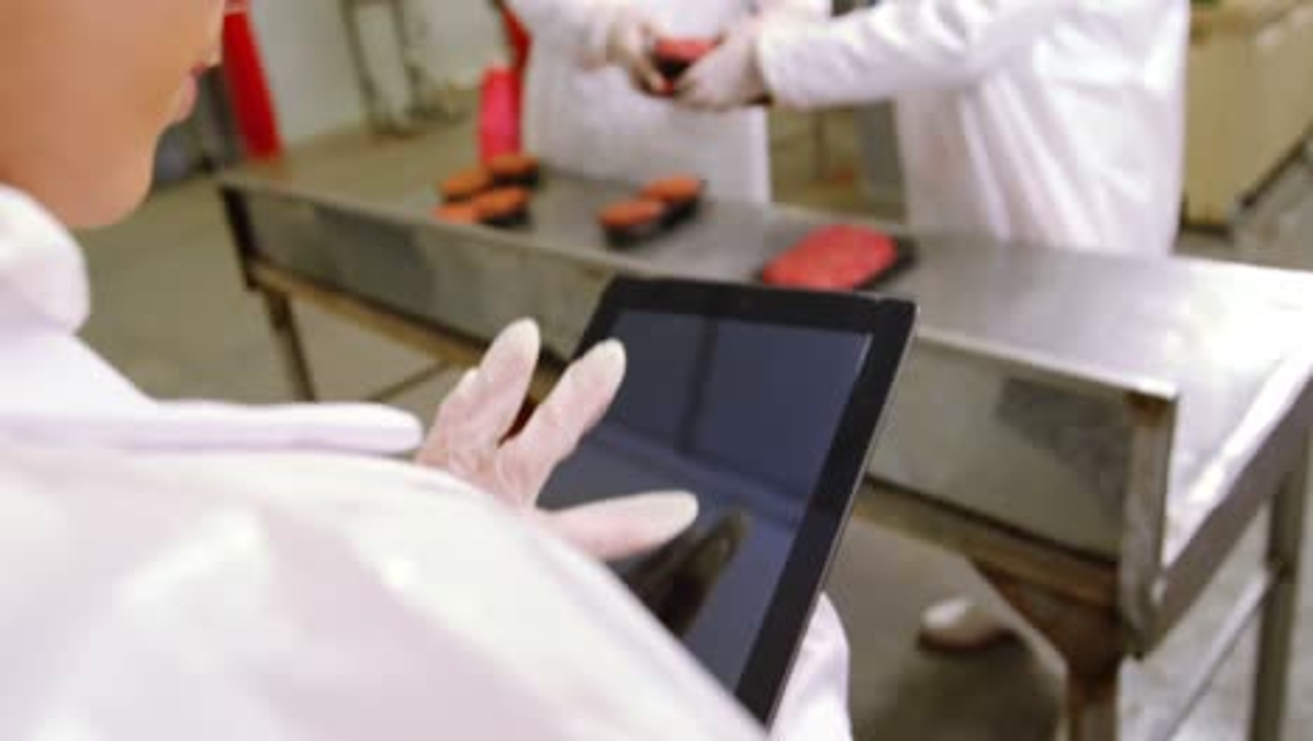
(1) Quick check: how far is the white latex glove at (545, 444) from the point at (1008, 531)? Roughly is fine. Don't use digits.
Solution: Forty-seven centimetres
(2) Looking at this photo, would you say the point at (310, 534) is nearer to the camera than the digital tablet? Yes or no?
Solution: Yes
(3) Given 300 centimetres, is the point at (1008, 531) nearer the camera than that? Yes or no?
Solution: Yes
